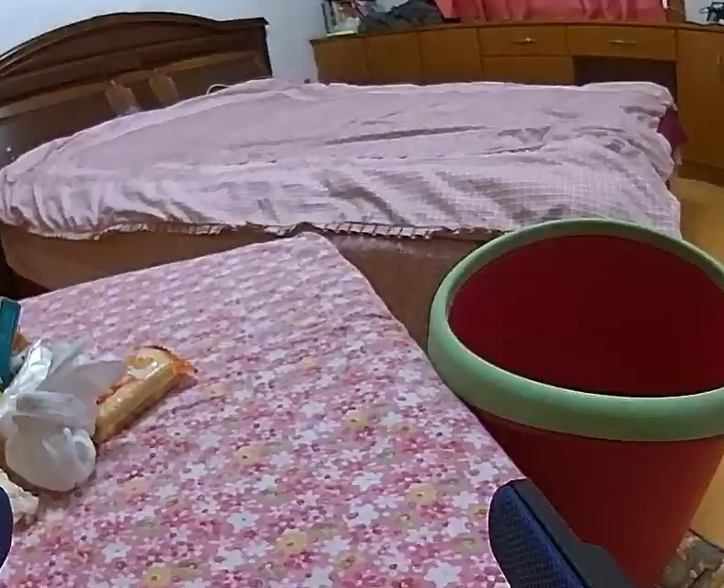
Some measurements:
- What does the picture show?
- A bedroom with a large bed, a flower-patterned surface holding a plastic bag and a packet, and a red bin with a green rim, seen past the gripper's fingers.
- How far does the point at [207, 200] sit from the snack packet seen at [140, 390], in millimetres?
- 905 millimetres
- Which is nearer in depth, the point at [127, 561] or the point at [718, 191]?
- the point at [127, 561]
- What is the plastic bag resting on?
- It is resting on a pink floral fabric surface.
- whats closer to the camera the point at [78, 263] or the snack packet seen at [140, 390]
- the snack packet seen at [140, 390]
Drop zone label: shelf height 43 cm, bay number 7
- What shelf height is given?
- The shelf height given is 43 cm.
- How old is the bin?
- Can't tell from the photo.
